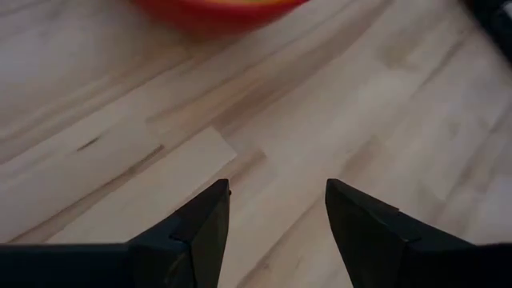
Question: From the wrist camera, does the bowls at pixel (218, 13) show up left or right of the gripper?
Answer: left

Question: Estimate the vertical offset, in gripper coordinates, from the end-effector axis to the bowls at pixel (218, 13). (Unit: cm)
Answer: 8.4 up

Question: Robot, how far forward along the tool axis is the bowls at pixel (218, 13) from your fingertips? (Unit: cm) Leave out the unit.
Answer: 12.4

